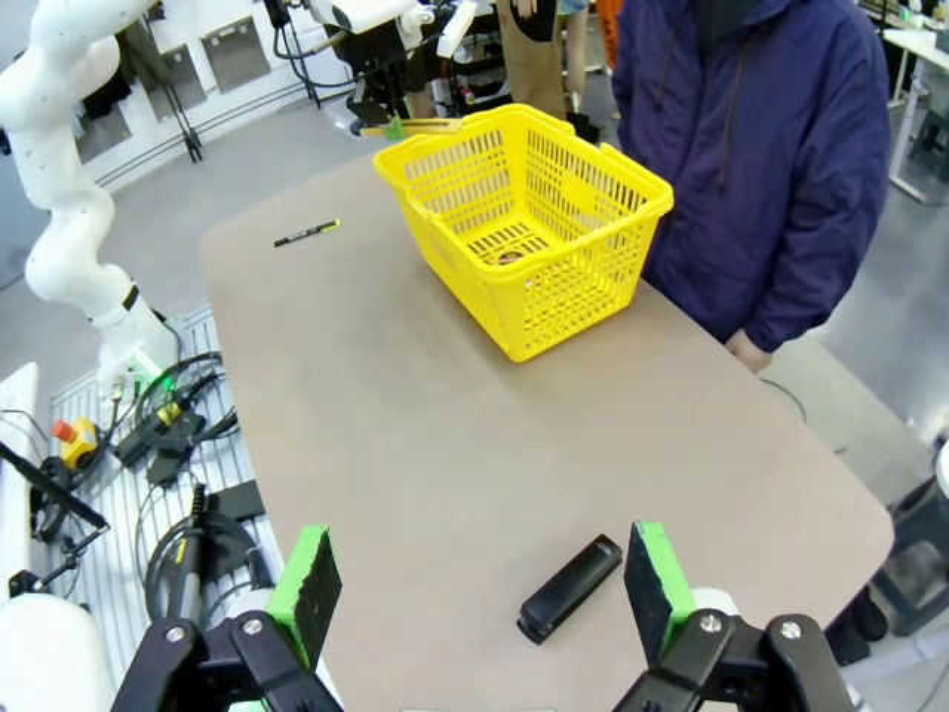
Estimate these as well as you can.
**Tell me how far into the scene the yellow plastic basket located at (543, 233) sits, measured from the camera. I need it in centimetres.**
83.4

